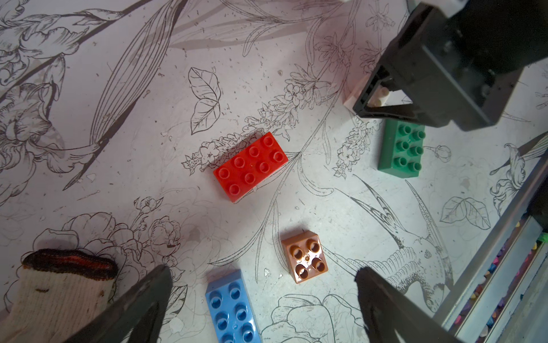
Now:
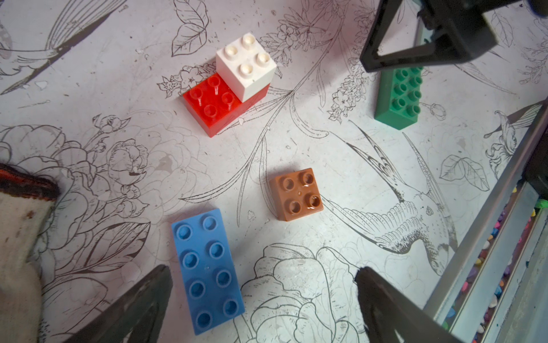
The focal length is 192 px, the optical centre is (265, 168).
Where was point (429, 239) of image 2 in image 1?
[426, 280]
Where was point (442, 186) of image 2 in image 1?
[442, 229]
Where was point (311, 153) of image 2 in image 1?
[318, 211]
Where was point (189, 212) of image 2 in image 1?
[217, 274]
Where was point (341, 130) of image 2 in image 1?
[346, 185]
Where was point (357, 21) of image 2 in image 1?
[363, 66]
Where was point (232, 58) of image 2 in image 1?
moved
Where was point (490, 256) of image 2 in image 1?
[486, 290]
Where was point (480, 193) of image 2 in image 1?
[480, 231]
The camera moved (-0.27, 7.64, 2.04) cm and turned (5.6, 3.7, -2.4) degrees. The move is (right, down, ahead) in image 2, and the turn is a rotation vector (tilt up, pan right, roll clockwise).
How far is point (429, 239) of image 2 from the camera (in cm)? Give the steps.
Match in image 1: (426, 280)
Lens distortion: small, but non-square pixels can throw off triangulation
Estimated depth ≈ 18.5 cm
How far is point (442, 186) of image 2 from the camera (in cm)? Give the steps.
Match in image 1: (442, 229)
Lens distortion: small
Corrected for the turn = (442, 229) rotated by (-5.6, -3.7, 2.4) degrees = (423, 253)
Parallax in y = 253 - 186 = 67 px
Pixels from centre = 253 - 168 = 85 px
Depth = (focal length · move down - pixels from centre · move ahead) / parallax = (192 · 7.64 - 85 · 2.04) / 67 = (1466.88 - 173.4) / 67 = 1293.48 / 67 = 19.3 cm
